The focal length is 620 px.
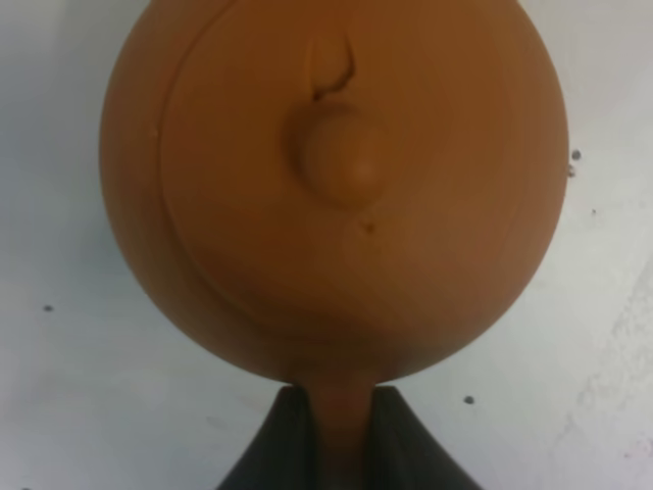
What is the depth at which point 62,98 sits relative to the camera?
175 millimetres

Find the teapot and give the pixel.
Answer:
(337, 184)

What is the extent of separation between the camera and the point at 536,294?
0.199 m

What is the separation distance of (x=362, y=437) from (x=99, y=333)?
12.1cm

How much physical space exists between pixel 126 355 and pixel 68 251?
3.7 centimetres

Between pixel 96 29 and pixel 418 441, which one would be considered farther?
pixel 96 29

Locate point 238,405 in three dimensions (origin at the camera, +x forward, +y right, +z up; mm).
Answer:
(205, -31, -52)

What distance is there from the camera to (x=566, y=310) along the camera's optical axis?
201mm

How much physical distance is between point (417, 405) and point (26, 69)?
0.157 m

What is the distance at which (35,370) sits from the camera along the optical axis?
198 mm

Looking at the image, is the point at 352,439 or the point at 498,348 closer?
the point at 352,439

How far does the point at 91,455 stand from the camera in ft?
0.680

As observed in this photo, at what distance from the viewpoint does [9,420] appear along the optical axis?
0.202 m

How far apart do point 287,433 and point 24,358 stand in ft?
0.439

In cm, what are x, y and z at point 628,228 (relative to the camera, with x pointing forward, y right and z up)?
(19.4, 9.2, 0.7)

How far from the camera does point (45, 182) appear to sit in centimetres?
18.1

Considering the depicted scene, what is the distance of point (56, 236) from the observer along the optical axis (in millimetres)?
186

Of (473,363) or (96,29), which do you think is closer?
(96,29)
